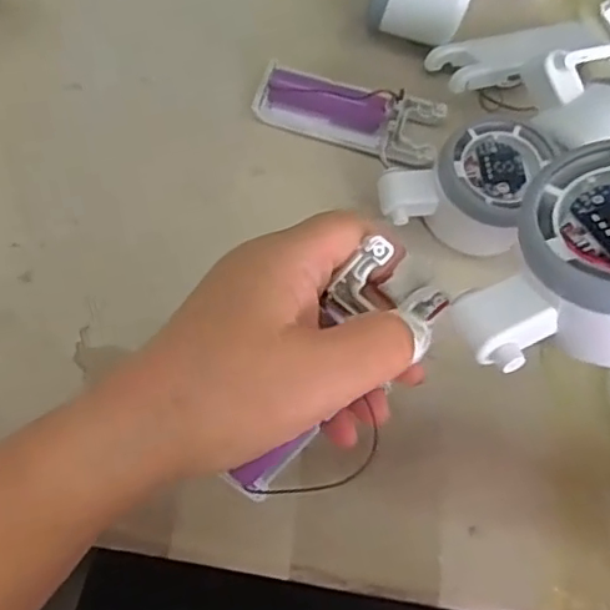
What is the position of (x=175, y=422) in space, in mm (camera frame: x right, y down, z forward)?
(-38, 34, 209)

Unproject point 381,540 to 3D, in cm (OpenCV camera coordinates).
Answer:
(3.3, 10.7, 34.3)

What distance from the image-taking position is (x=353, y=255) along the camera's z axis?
249 millimetres

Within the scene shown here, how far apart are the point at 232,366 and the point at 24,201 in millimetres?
210

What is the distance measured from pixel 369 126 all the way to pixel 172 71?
120 mm

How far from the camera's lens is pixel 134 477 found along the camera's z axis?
0.694ft

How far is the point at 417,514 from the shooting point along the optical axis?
0.348m

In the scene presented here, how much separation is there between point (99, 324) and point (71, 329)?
0.045 feet

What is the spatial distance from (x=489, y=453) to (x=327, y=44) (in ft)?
0.824

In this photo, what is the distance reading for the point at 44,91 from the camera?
391 mm

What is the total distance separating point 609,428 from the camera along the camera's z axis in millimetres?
380

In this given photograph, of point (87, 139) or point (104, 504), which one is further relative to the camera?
point (87, 139)

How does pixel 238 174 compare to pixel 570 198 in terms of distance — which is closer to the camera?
pixel 570 198

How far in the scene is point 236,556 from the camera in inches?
12.91

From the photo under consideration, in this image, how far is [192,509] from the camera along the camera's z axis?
0.328 m

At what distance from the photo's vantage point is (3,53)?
395 millimetres

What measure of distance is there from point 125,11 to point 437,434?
30.2 centimetres

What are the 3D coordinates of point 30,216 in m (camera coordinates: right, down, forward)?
(-0.144, -0.046, 0.359)

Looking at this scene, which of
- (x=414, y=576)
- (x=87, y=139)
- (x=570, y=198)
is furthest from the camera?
(x=87, y=139)

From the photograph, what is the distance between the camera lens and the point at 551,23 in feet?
1.552

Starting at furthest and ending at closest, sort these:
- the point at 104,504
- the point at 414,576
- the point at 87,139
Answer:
1. the point at 87,139
2. the point at 414,576
3. the point at 104,504

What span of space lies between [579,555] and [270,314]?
0.741 feet

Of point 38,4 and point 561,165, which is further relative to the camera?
point 38,4
